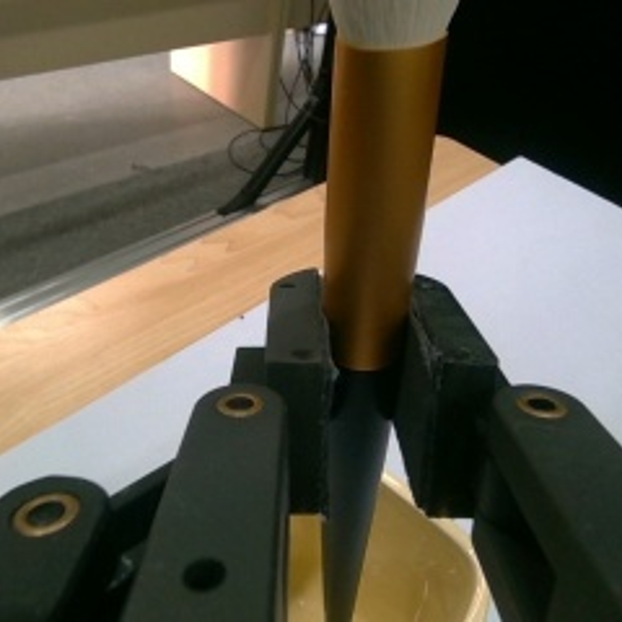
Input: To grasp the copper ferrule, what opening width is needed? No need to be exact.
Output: 14 mm
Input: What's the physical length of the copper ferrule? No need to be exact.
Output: 48 mm
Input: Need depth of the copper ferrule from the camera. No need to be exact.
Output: 74 mm
